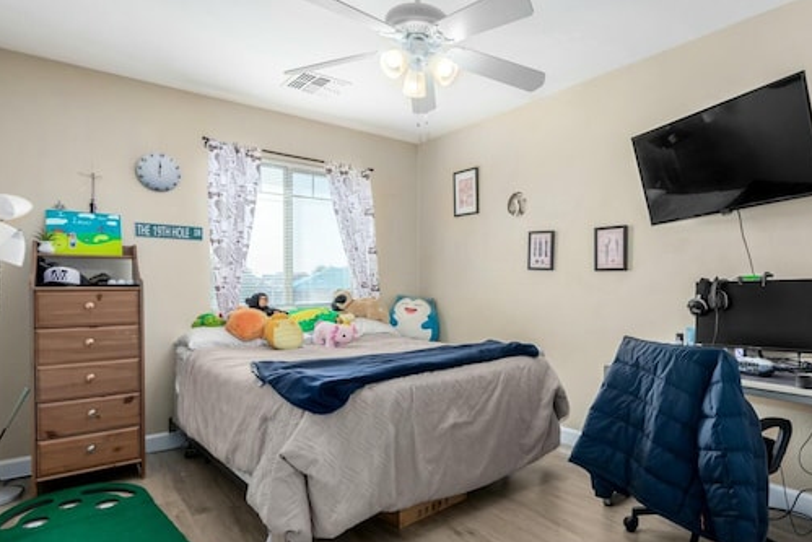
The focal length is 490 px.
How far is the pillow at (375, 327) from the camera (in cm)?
411.7
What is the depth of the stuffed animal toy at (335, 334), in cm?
366.6
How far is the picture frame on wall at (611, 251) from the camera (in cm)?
333.2
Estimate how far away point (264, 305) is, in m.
3.71
